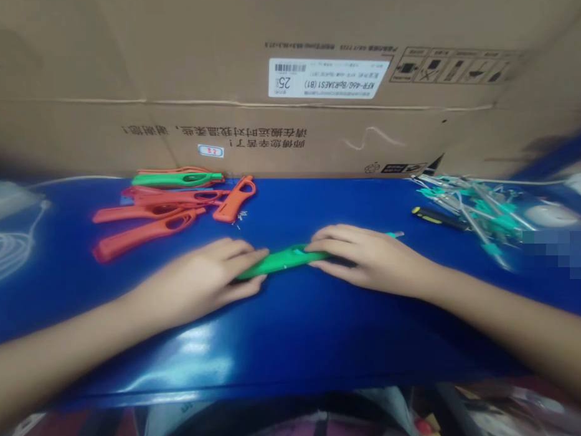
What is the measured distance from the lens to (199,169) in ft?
1.19

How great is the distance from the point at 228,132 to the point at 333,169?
219 millimetres

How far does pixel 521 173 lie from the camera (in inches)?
20.32

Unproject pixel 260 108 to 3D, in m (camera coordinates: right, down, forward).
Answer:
(-0.044, -0.207, 0.277)

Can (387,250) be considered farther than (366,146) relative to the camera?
No

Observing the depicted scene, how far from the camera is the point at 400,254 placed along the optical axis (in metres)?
0.22

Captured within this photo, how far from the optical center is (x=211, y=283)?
174 mm

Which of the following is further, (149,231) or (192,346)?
(149,231)

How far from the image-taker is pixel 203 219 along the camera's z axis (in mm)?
306

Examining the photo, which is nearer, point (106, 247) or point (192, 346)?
point (192, 346)

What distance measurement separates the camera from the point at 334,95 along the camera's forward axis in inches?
10.78

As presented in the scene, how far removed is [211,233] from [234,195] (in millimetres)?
100

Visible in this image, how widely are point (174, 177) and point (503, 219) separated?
1.830 feet

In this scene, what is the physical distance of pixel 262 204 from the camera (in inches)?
13.89

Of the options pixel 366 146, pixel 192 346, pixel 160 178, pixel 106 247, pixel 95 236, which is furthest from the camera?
pixel 366 146

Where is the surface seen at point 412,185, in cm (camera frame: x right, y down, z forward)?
(25.3, -9.0, 44.7)

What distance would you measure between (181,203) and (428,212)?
0.42 m

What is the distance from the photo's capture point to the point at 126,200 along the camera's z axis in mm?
305

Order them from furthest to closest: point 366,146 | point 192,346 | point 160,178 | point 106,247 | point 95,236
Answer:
1. point 366,146
2. point 160,178
3. point 95,236
4. point 106,247
5. point 192,346

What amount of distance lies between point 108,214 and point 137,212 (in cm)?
4.3

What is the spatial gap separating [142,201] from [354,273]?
32.1 cm

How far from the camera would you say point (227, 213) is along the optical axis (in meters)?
0.31

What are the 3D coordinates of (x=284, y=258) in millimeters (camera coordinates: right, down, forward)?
(-8, 67, 254)
